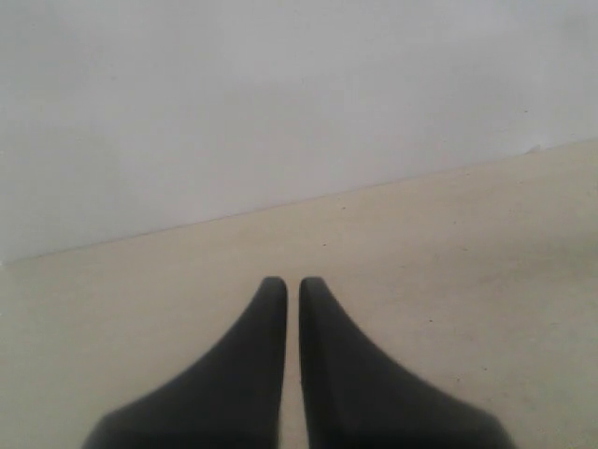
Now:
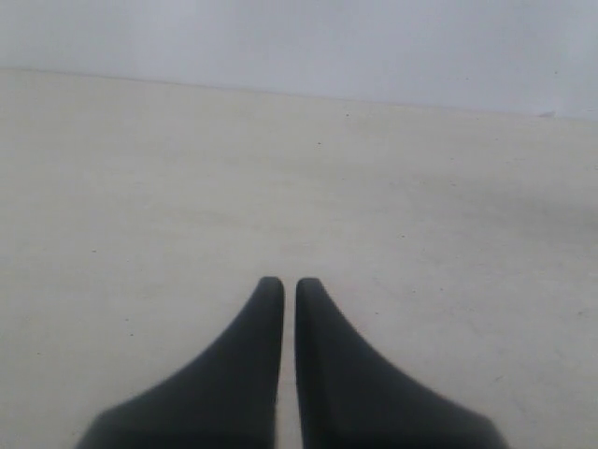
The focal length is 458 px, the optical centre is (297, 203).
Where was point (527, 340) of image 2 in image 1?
[589, 408]
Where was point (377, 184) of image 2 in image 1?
[391, 276]
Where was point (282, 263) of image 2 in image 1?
hidden
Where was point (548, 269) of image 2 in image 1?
[587, 321]
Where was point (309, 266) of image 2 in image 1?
hidden
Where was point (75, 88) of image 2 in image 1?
[91, 261]
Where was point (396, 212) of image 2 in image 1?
[418, 301]
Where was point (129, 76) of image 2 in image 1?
[138, 234]
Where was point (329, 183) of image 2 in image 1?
[345, 289]
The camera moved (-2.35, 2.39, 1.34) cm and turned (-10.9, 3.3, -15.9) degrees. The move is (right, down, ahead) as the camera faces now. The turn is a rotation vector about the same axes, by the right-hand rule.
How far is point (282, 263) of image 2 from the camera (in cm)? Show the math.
In image 1: hidden, so can't triangulate
Estimated depth ≈ 36.7 cm
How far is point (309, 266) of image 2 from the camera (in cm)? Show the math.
In image 1: hidden, so can't triangulate
Estimated depth ≈ 36.8 cm
